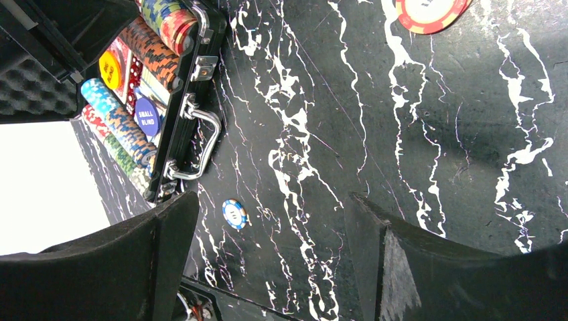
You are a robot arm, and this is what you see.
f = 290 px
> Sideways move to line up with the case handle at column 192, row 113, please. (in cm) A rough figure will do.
Left: 9cm
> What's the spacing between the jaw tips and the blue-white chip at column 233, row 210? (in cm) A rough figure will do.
22cm
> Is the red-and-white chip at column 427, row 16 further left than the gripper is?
Nope
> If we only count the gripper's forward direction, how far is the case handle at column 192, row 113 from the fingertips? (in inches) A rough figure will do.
6in
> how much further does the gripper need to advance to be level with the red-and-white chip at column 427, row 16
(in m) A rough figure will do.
0.10m
